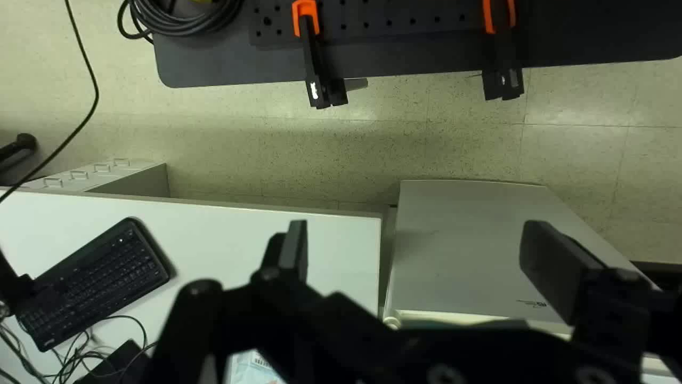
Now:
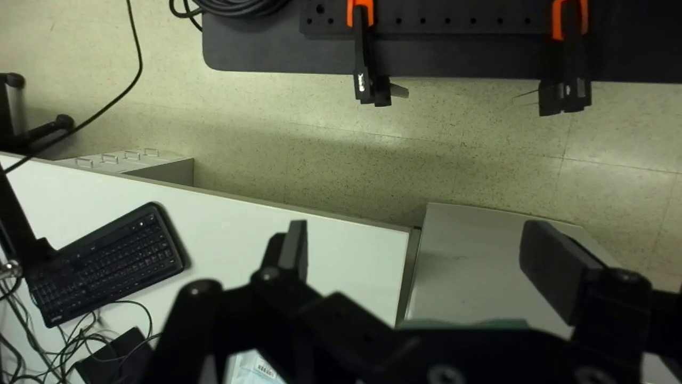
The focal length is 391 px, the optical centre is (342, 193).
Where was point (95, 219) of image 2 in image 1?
[73, 240]
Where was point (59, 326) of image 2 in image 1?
[54, 349]
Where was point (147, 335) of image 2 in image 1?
[142, 345]
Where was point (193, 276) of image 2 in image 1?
[180, 283]
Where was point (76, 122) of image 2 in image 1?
[39, 140]
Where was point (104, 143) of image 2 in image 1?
[71, 158]
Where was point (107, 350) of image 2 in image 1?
[105, 365]
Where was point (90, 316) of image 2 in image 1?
[83, 335]
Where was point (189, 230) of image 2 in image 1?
[170, 240]
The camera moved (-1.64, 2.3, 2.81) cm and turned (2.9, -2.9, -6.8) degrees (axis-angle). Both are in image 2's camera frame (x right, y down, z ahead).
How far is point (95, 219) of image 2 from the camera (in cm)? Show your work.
In image 1: (73, 240)
Lens distortion: small
Corrected for the turn = (73, 240) rotated by (-2.9, 2.9, 6.8) degrees = (95, 228)
Shift in y = 228 - 219 = 9 px, too small to triangulate
Depth ≈ 87.9 cm
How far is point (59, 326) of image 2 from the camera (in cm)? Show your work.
In image 1: (54, 349)
Lens distortion: small
Corrected for the turn = (54, 349) rotated by (-2.9, 2.9, 6.8) degrees = (61, 332)
Shift in y = 332 - 326 = 6 px, too small to triangulate
Depth ≈ 97.6 cm
